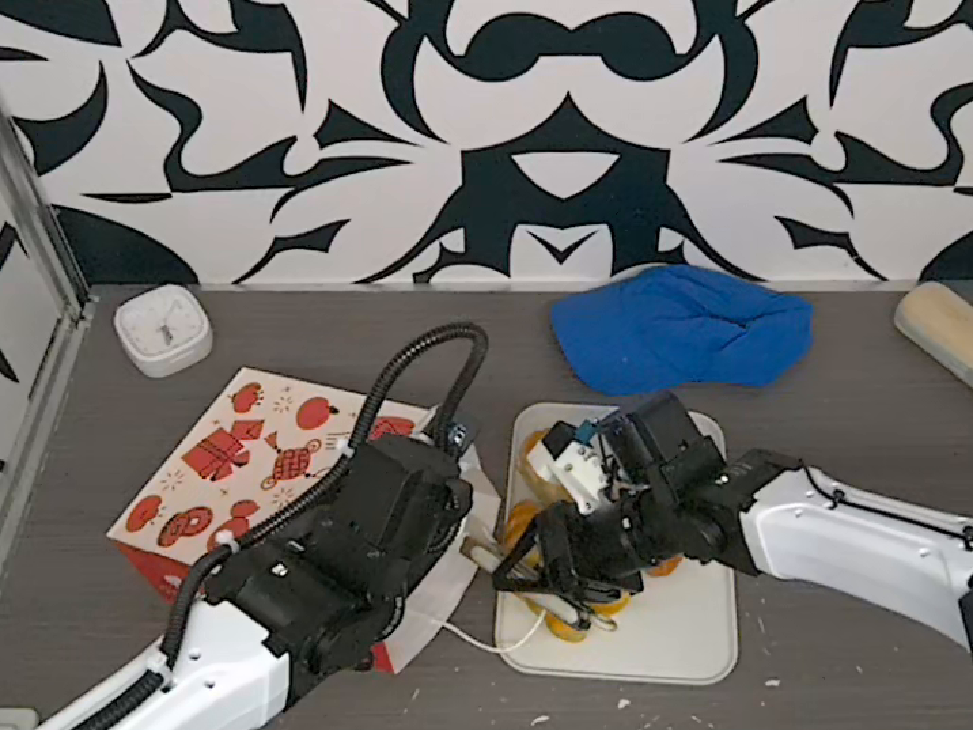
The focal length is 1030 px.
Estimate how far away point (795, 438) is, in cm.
111.5
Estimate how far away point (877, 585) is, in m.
0.60
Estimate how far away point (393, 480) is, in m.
0.60
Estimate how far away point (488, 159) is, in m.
1.14
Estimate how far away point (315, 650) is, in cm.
56.1
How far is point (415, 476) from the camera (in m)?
0.61
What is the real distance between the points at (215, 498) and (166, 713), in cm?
42.7
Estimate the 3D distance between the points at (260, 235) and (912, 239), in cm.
77.5
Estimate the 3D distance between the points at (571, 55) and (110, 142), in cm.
50.6
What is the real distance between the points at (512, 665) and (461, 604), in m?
0.07
